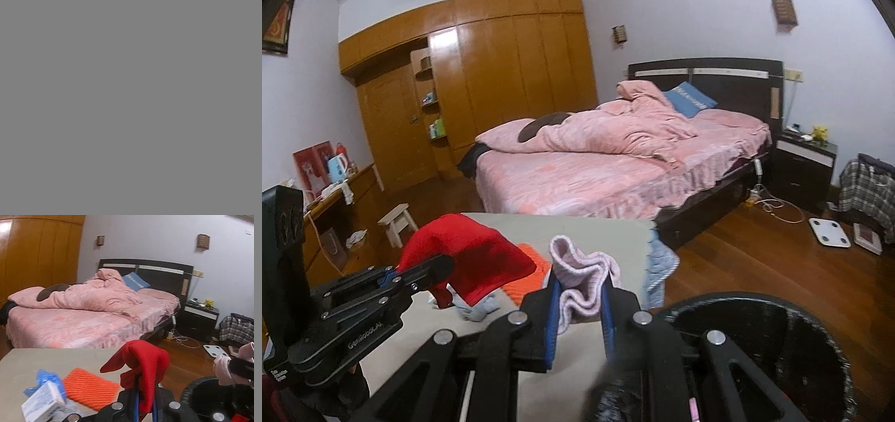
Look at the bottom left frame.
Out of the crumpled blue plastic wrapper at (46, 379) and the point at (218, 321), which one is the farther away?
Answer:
Checking the crumpled blue plastic wrapper at (46, 379) against the point at (218, 321), the farther from the camera turns out to be the point at (218, 321).
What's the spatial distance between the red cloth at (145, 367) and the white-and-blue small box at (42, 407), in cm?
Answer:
Between the red cloth at (145, 367) and the white-and-blue small box at (42, 407), the distance is 22.9cm.
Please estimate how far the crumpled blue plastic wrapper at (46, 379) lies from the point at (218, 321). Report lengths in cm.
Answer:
A straight line from the crumpled blue plastic wrapper at (46, 379) to the point at (218, 321) would be 226.4cm long.
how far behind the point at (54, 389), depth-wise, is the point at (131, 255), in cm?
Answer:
The camera's distance to the point at (131, 255) is greater than its distance to the point at (54, 389) by 231.7cm.
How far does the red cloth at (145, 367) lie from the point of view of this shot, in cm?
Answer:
The red cloth at (145, 367) lies at roughly 9.0cm from the camera.
